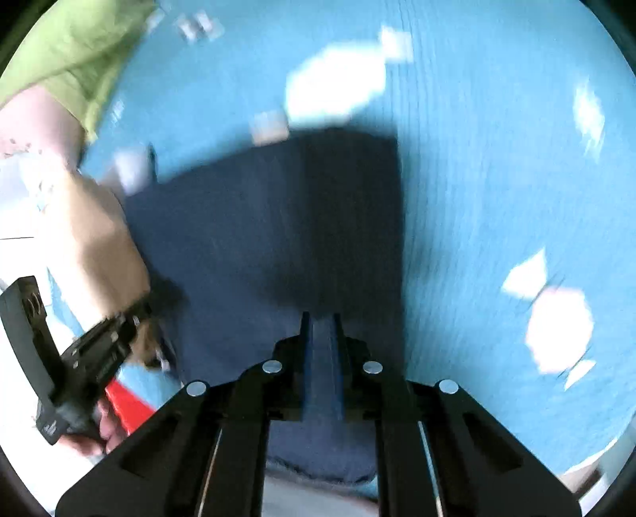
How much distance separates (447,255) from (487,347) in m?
0.094

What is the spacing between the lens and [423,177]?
158 millimetres

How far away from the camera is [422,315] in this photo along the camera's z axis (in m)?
0.178

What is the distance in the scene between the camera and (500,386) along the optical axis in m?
0.161

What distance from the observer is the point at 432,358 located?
0.181 metres

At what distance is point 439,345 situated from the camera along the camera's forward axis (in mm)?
179

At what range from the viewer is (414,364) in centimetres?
18.4

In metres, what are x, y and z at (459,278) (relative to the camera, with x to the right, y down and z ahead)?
(0.108, 0.014, 0.165)

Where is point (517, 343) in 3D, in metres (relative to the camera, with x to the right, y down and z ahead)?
(0.177, 0.075, 0.154)

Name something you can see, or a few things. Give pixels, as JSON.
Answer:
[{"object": "green cloth", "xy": [76, 52]}]

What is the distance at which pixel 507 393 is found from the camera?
15.8cm

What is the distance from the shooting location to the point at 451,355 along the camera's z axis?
176mm
